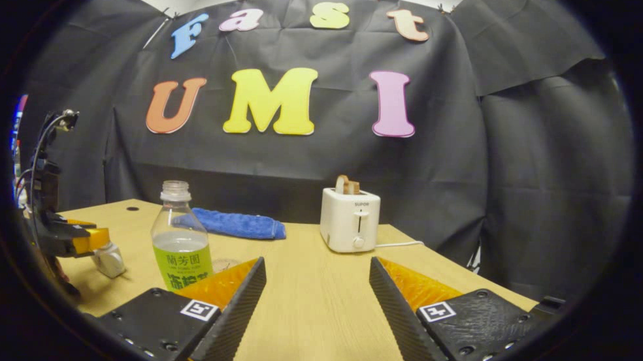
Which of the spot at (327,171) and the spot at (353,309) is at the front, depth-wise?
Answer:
the spot at (353,309)
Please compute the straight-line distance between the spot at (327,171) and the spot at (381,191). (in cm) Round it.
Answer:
21 cm
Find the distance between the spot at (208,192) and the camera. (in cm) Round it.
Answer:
74 cm
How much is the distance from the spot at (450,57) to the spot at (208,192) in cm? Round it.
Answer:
127 cm
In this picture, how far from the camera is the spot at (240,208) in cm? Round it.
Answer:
75 cm
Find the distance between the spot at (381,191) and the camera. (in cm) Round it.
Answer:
72 cm
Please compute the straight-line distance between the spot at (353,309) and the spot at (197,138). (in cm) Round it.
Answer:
84 cm
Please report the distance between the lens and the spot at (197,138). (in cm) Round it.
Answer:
74 cm
